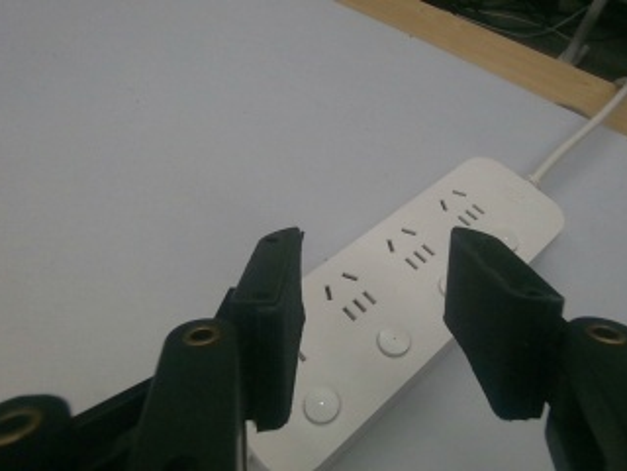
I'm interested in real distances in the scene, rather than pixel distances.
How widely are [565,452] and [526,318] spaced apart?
0.068 feet

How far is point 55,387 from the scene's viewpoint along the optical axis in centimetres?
20.4

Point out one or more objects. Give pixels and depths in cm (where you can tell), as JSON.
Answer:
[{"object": "power strip", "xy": [404, 295], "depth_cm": 20.2}, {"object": "white cord", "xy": [600, 116]}]

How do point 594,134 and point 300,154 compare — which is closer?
point 300,154

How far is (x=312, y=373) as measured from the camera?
180 millimetres

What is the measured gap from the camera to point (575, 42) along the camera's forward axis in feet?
5.083

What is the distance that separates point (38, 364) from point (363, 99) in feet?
0.894

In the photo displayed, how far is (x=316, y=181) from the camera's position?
283 mm

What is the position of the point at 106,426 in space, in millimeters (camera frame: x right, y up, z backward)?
(-31, -29, -65)

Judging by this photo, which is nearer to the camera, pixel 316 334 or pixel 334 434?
pixel 334 434

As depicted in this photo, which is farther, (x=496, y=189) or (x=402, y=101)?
(x=402, y=101)

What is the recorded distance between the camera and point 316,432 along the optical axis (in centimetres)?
16.6

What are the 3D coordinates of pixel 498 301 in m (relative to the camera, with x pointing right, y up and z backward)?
(0.033, -0.012, -0.076)

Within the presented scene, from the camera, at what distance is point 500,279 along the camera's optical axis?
0.252ft

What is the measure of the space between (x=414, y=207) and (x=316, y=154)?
0.093 m

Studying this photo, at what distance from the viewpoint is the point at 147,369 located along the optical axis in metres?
0.210

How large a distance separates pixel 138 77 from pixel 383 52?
20.5 centimetres

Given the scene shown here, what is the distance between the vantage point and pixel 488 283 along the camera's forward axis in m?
0.080
